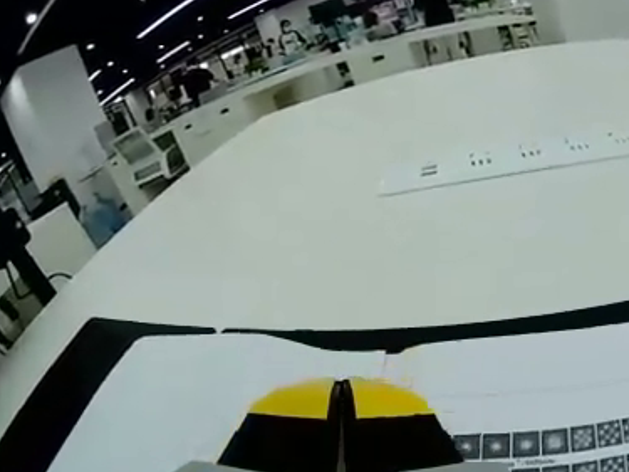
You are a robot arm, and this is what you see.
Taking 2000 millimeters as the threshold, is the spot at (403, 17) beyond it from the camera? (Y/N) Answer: Y
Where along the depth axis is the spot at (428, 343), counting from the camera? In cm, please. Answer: 13.6
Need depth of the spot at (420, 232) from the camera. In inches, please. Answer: 8.2
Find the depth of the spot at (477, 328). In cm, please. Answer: 13.1
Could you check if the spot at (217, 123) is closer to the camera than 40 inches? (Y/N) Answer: N
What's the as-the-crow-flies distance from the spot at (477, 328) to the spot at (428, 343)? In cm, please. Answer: 2.1
